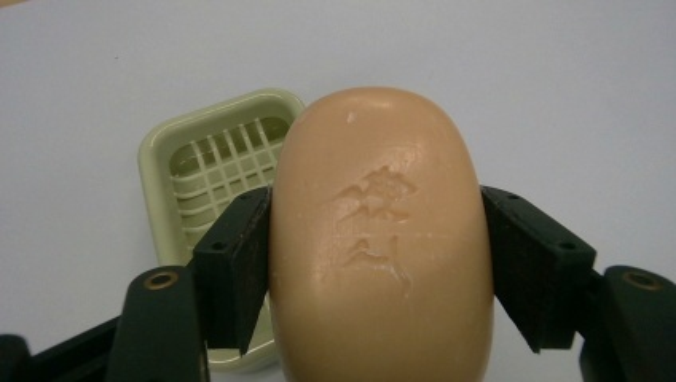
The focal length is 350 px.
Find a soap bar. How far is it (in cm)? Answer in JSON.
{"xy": [381, 284], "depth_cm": 7.2}
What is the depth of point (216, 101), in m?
0.22
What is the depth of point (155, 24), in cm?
25.0
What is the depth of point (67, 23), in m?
0.25
